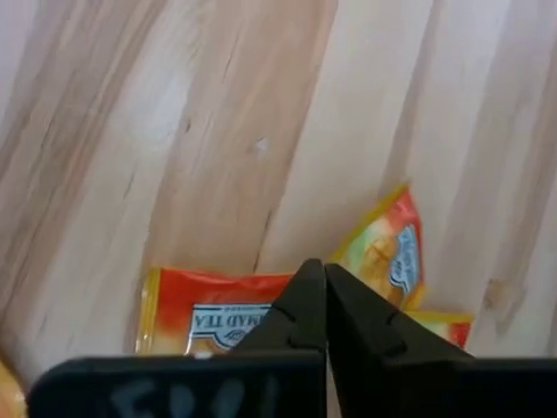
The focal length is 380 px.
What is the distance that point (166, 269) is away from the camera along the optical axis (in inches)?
4.88

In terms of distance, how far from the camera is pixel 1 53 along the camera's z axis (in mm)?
103

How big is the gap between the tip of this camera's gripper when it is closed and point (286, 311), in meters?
0.038

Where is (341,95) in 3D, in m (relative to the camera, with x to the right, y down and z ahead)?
(0.026, -0.046, 0.152)

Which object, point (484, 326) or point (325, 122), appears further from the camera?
point (484, 326)

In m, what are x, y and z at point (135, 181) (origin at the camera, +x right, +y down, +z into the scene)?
(-0.046, -0.009, 0.122)

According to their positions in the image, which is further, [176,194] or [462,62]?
[462,62]

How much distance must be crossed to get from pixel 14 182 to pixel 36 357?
5.2cm

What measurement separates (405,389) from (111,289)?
0.330ft

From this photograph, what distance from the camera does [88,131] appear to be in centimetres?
11.4

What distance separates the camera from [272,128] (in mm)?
140

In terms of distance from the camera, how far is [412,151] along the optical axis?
172 millimetres

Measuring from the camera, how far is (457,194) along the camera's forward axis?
0.618ft

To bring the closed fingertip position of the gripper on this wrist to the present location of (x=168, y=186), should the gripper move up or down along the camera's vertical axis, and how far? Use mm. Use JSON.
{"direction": "up", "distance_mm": 28}

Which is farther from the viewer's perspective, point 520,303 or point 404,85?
point 520,303

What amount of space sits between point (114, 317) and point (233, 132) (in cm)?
7.3

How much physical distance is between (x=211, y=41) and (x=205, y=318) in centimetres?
9.4

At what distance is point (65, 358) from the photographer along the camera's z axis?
0.117 m

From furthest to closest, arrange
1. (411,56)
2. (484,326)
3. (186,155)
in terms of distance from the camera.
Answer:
(484,326) > (411,56) > (186,155)

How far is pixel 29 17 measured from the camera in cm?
10.6

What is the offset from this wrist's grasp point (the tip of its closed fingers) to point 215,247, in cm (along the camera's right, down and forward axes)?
(-3.7, -0.6, 2.7)

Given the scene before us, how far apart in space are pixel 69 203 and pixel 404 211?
13.2 cm

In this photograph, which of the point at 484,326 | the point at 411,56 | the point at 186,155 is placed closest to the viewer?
the point at 186,155

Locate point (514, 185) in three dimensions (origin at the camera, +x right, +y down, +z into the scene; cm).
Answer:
(13.6, -1.4, 20.9)

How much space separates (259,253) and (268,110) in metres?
0.053

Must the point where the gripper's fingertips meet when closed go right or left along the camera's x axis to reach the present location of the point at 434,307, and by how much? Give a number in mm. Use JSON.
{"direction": "right", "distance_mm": 66}

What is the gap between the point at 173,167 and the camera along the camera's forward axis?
0.126 m
